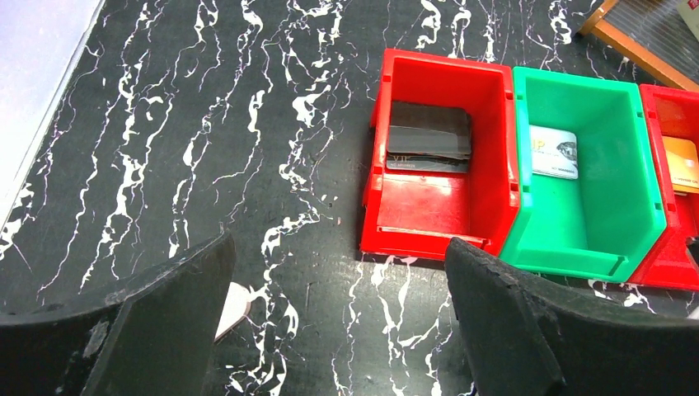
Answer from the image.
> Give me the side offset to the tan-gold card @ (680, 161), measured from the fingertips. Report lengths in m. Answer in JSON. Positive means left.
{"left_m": -0.358}
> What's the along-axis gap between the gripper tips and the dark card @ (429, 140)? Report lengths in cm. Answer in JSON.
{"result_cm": 20.0}
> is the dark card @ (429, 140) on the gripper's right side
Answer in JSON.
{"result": true}
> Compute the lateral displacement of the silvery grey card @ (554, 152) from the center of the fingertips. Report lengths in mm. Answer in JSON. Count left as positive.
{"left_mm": -230}
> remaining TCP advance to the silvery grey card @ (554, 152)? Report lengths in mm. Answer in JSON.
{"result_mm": 203}
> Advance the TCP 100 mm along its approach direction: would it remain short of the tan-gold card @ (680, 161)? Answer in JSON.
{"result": true}
